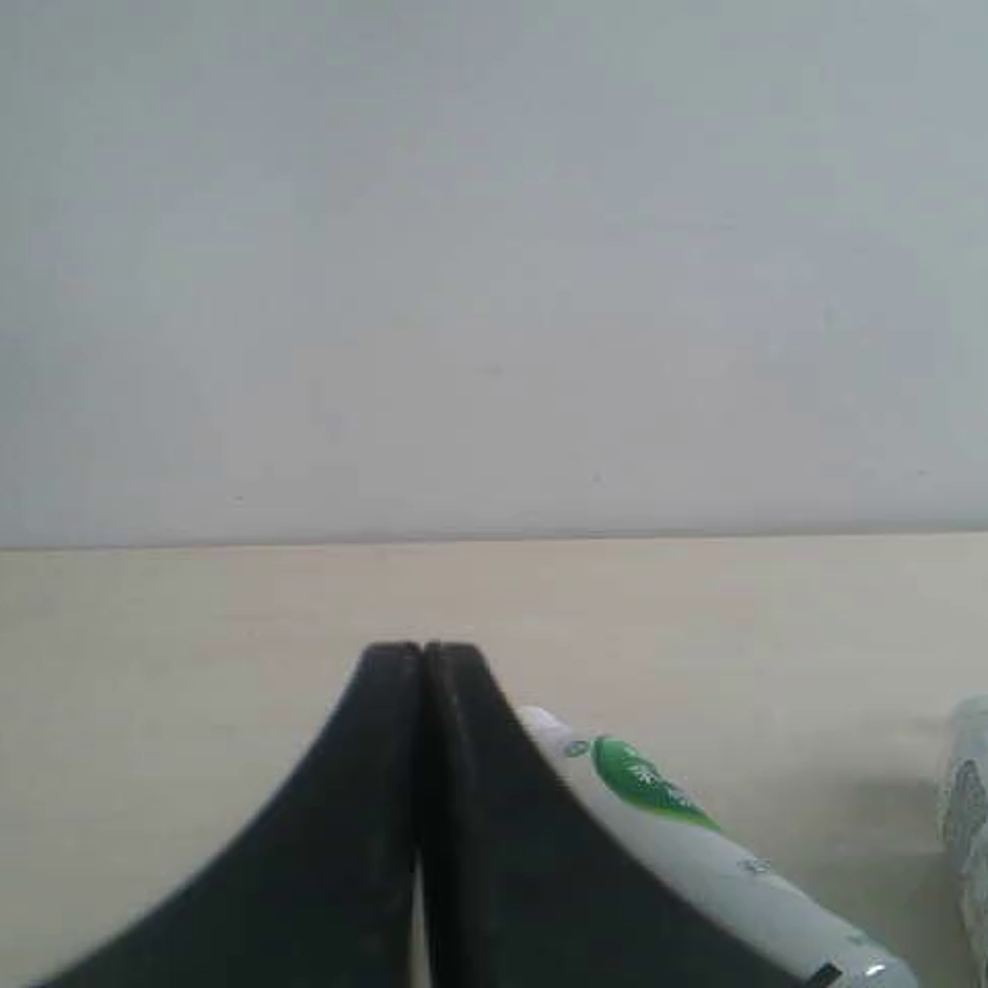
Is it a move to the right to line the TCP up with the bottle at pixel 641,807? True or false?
True.

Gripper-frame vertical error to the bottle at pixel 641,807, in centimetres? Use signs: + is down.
17.6

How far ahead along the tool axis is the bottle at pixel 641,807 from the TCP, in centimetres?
19.5

